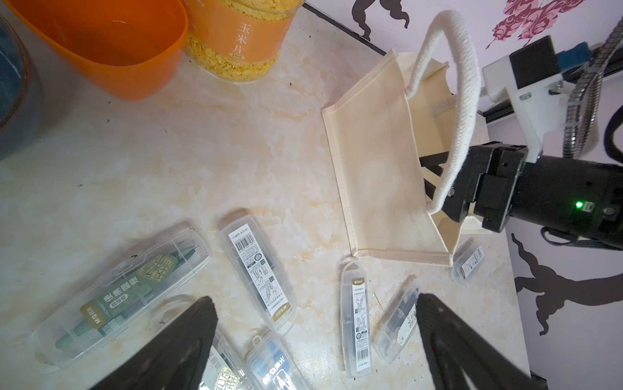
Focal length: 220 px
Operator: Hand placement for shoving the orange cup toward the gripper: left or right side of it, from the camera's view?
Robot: left
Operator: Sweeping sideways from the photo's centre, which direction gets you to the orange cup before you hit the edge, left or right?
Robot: left
